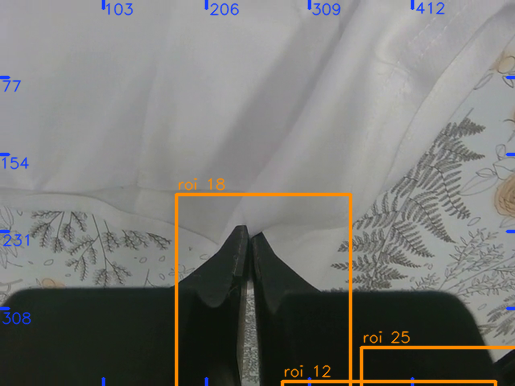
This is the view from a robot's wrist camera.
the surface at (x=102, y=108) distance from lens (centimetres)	19.2
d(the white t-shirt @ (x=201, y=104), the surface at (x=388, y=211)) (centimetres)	14.6
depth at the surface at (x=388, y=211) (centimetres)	22.1
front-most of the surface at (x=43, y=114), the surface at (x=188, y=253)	surface at (x=43, y=114)
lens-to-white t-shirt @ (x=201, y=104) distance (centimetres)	19.0
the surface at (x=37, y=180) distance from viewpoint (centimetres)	21.5
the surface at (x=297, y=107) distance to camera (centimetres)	18.9
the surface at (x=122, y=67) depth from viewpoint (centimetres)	18.1
